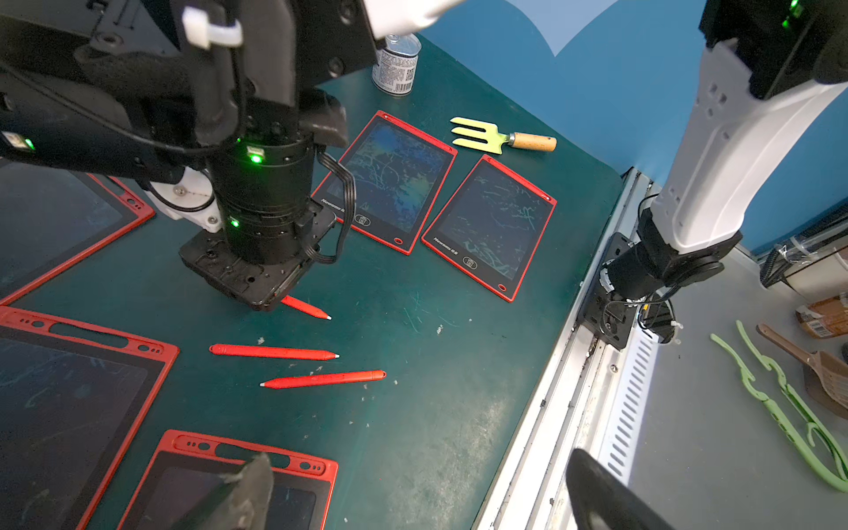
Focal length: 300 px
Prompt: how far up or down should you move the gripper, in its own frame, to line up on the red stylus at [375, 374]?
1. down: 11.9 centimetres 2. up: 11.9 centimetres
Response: 1.

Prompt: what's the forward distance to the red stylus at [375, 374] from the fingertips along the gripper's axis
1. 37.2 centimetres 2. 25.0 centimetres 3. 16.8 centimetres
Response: 3.

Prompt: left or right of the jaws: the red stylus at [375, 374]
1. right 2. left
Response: 2.

